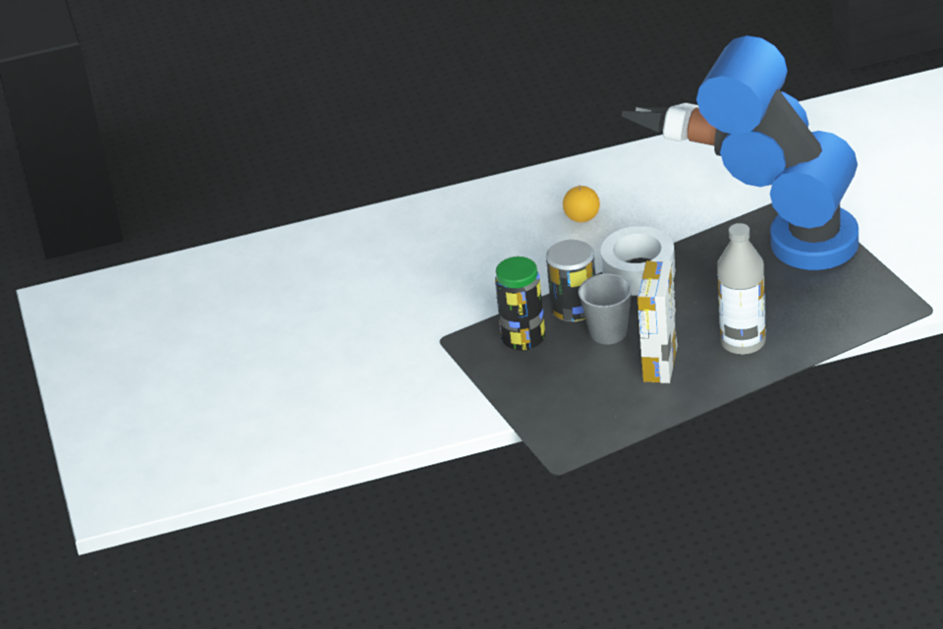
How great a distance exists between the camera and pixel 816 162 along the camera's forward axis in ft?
13.276

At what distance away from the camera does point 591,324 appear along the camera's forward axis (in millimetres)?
4019

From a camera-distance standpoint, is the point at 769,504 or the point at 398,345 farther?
the point at 769,504

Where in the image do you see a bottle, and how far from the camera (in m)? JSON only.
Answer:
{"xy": [741, 294], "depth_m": 3.917}

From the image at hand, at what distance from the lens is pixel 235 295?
13.845 feet

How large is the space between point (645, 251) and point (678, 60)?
1.702 m

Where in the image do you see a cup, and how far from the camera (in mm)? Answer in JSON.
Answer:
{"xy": [606, 307], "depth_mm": 3975}

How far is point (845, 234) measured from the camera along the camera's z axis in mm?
4137

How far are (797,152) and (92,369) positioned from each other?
1.138 m

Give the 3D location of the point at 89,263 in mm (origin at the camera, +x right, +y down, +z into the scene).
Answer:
(-785, -104, 5435)

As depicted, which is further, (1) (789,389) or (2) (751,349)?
(1) (789,389)

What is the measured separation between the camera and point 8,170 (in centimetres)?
572.2

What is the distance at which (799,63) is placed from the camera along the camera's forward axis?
5.762m

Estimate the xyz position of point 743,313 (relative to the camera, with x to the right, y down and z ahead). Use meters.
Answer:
(0.405, -0.002, 3.940)

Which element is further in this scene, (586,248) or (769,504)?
(769,504)

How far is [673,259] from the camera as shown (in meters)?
4.131

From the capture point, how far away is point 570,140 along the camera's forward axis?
5618 mm

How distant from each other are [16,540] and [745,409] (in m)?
1.359

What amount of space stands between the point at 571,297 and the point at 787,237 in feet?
1.205
